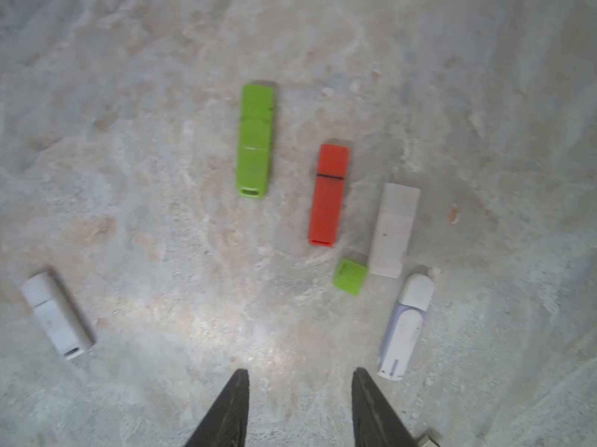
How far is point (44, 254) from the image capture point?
0.556ft

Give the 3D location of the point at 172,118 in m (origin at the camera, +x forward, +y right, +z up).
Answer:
(0.157, -0.077, 0.060)

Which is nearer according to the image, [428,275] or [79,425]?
[428,275]

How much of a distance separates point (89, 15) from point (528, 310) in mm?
319

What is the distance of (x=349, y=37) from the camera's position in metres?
0.150

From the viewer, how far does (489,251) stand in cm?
15.8

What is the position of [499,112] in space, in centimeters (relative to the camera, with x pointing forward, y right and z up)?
(15.1, 11.9, 6.1)

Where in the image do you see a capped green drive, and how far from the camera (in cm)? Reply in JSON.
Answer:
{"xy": [255, 140], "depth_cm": 14.8}

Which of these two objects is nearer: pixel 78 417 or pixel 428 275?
pixel 428 275

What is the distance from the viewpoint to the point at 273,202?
160 mm

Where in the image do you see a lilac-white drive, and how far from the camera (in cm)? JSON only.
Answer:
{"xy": [404, 329], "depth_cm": 15.5}

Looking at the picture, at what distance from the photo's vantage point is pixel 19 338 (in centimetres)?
17.6

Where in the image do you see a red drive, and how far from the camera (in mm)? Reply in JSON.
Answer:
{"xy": [329, 196], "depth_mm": 151}

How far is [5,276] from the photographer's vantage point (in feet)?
0.565

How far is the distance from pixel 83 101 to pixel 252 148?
109 millimetres

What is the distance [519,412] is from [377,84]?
0.747ft

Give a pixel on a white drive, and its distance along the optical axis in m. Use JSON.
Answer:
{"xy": [393, 230], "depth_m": 0.151}

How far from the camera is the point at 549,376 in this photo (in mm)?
165

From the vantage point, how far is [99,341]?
0.572ft

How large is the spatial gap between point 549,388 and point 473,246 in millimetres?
112
